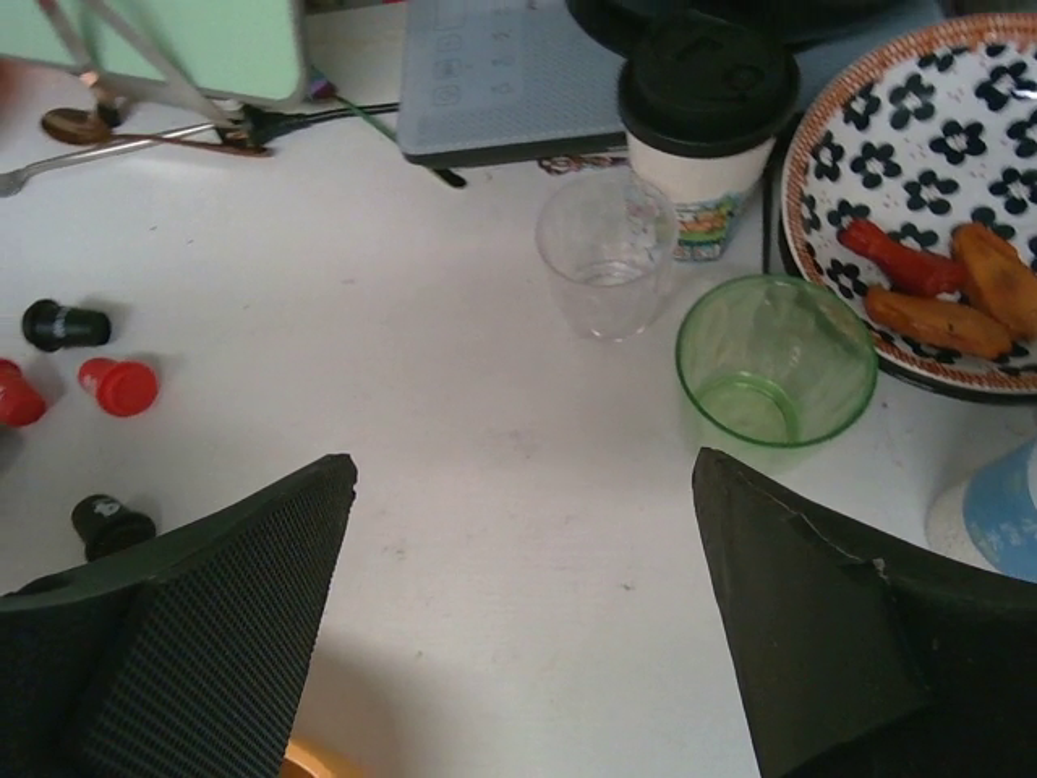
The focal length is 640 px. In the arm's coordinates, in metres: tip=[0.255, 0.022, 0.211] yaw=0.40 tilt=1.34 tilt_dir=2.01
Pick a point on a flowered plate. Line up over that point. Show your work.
Flowered plate: pixel (916, 145)
Going straight down, the gripper lands at: (573, 599)
Gap right in the picture ≈ 0.206 m
Gap up in the picture ≈ 0.233 m
Picture right, in the arm's axes = (cos(yaw), sin(yaw)) = (cos(0.40), sin(0.40)) = (0.921, 0.389)
Picture up, in the arm's axes = (-sin(yaw), cos(yaw)) = (-0.389, 0.921)
Move = gap right × picture right + gap up × picture up = 0.206 × (0.921, 0.389) + 0.233 × (-0.389, 0.921) = (0.099, 0.295) m
Target = tip + move = (0.255, 0.022) + (0.099, 0.295) = (0.354, 0.317) m
Length of the move = √(0.099² + 0.295²) = 0.311 m
Lined up already (within 0.02 m)? 0.311 ≥ 0.02, so no
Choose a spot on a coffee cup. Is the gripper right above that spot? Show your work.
Coffee cup: pixel (707, 81)
Going straight down, the gripper lands at: (573, 599)
Gap right in the picture ≈ 0.081 m
Gap up in the picture ≈ 0.212 m
Picture right, in the arm's axes = (cos(yaw), sin(yaw)) = (cos(0.40), sin(0.40)) = (0.921, 0.389)
Picture up, in the arm's axes = (-sin(yaw), cos(yaw)) = (-0.389, 0.921)
Move = gap right × picture right + gap up × picture up = 0.081 × (0.921, 0.389) + 0.212 × (-0.389, 0.921) = (-0.008, 0.227) m
Target = tip + move = (0.255, 0.022) + (-0.008, 0.227) = (0.247, 0.249) m
Length of the move = √((-0.008)² + 0.227²) = 0.227 m
Lined up (within 0.02 m)? 0.227 ≥ 0.02, so no
